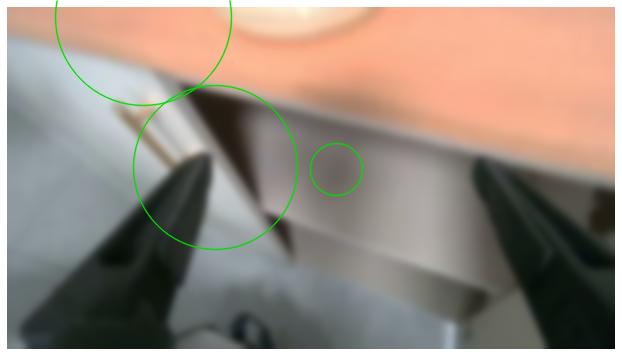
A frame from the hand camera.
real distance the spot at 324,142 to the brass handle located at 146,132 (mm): 321
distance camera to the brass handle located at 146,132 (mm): 343
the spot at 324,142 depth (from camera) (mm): 604
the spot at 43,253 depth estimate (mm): 705
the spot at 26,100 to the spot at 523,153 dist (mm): 662
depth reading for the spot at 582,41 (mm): 169
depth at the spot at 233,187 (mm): 484
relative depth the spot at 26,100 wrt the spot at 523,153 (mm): 385
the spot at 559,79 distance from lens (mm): 157
